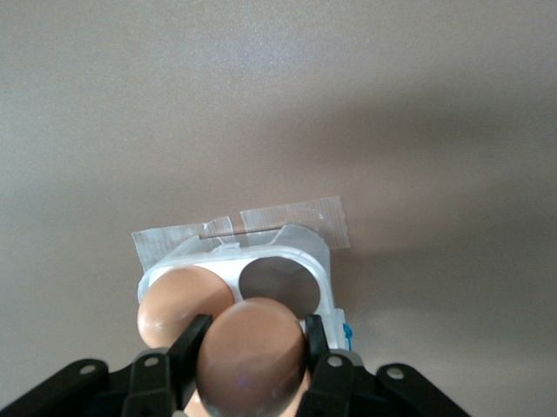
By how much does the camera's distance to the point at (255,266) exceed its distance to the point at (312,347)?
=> About 0.037m
